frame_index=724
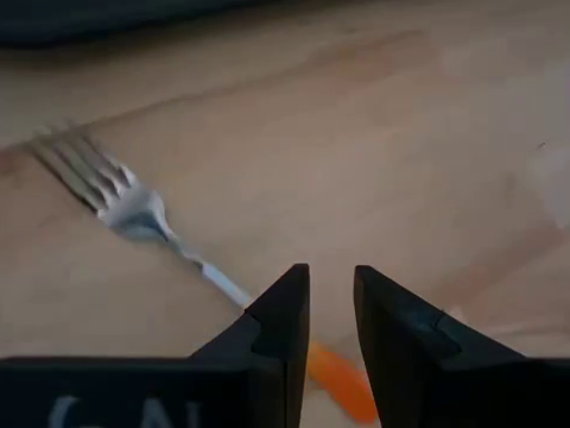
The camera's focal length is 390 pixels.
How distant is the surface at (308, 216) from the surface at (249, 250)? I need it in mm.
31 mm.

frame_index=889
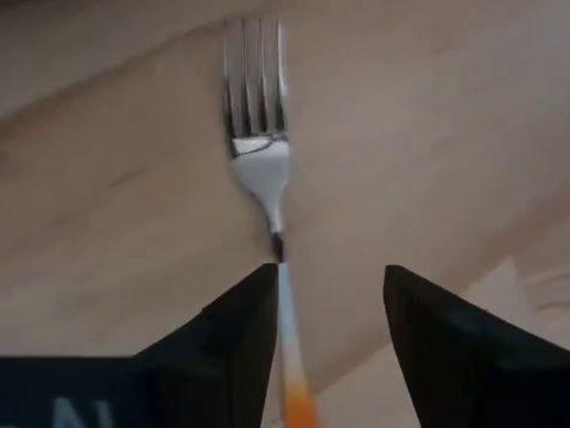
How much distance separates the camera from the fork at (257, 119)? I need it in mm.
135 mm.

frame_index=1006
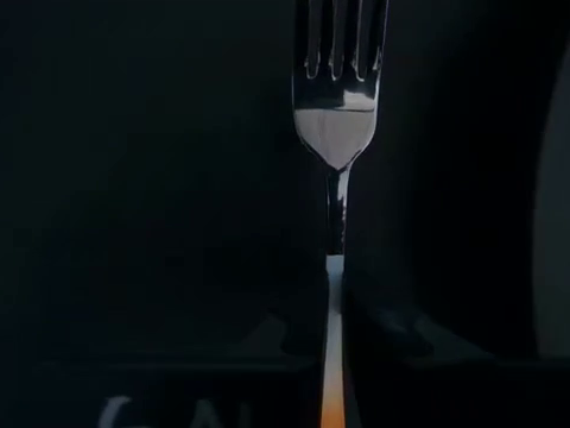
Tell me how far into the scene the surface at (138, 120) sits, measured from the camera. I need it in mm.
106 mm.

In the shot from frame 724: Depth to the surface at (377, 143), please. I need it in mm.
191 mm.

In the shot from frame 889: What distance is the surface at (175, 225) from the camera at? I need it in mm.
133 mm.

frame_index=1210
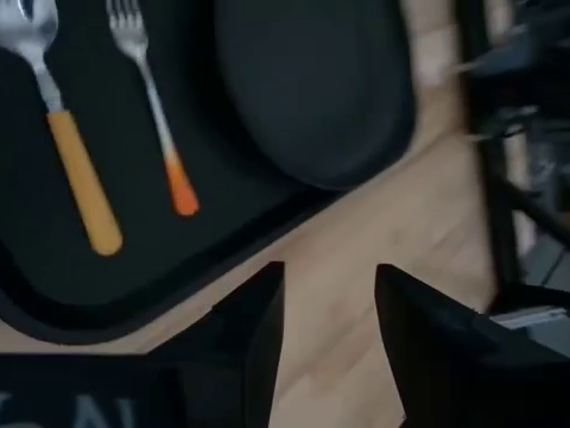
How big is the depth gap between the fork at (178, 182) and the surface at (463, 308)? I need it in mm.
222 mm.

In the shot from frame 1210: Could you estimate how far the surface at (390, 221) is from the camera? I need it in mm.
471 mm.

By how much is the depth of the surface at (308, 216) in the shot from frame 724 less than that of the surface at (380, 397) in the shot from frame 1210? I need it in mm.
315 mm.

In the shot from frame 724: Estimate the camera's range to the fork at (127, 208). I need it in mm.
157 mm.

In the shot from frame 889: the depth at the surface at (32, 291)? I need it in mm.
124 mm.

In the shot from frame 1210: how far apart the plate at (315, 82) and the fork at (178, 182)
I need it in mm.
170 mm.

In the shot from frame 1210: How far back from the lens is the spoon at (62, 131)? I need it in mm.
246 mm.

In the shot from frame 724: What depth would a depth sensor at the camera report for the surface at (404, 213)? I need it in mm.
187 mm.

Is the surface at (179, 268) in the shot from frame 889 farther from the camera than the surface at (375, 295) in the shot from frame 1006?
Yes.

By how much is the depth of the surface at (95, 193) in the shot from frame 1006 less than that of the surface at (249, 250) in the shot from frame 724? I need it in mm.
60 mm.

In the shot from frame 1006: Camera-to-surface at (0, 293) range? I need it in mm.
104 mm.

